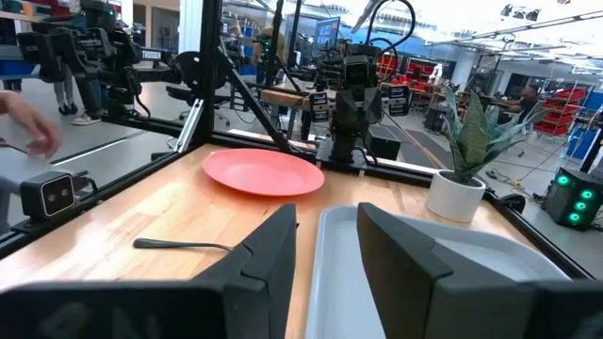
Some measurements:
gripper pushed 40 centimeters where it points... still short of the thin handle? nope
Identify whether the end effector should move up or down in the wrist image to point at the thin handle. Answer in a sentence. In image space, the end effector points at the thin handle after moving down.
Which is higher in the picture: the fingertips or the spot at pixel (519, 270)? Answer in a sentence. In the picture, the fingertips appear higher than the spot at pixel (519, 270).
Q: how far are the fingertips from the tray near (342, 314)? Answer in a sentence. Measured from the fingertips, the tray is 24.6 centimeters away.
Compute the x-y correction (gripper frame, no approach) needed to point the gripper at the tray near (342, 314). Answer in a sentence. To line the gripper up with the tray near (342, 314) in its own frame, it should move 3.1 centimeters right and 19.5 centimeters down.
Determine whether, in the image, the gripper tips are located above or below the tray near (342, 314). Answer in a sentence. The gripper tips appear above the tray near (342, 314) in the image.
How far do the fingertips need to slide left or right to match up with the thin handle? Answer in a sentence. The side offset from the fingertips to the thin handle works out to 19.7 centimeters left.
